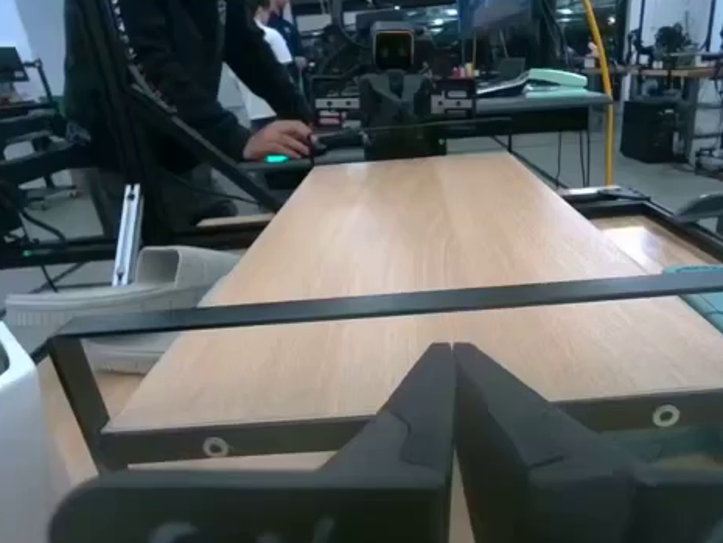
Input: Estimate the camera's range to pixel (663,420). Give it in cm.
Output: ~13.5 centimetres
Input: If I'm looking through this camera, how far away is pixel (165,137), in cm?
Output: ~74.4 centimetres
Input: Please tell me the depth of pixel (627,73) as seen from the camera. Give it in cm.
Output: ~490.7 centimetres
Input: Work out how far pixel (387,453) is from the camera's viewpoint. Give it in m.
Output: ~0.060 metres
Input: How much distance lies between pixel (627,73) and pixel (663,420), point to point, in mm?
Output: ~5838 millimetres
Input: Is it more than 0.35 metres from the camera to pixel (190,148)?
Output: yes
